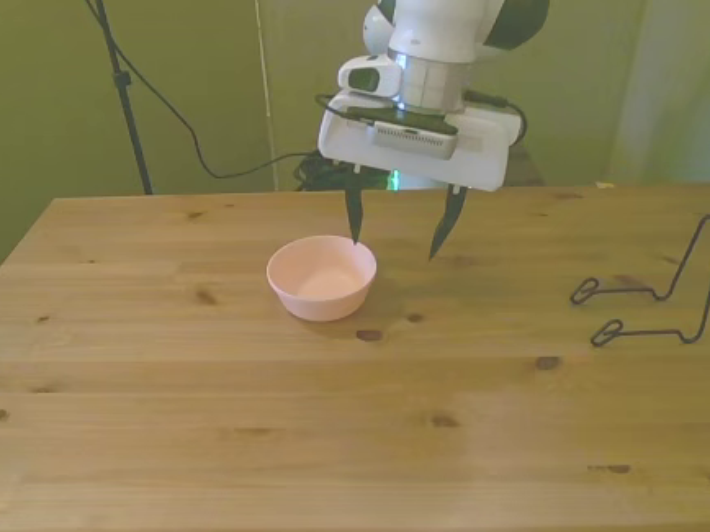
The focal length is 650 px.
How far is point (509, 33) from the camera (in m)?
0.679
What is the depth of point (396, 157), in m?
0.675
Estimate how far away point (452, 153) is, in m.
0.660
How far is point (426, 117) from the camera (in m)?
0.639
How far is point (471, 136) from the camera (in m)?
0.652
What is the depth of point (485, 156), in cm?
65.4
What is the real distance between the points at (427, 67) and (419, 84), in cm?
1.7
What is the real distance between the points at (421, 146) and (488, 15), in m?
0.152
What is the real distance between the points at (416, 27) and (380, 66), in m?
0.051
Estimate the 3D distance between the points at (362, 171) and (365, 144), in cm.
3.2
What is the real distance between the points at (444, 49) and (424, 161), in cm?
11.8
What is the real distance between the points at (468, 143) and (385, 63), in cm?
11.6
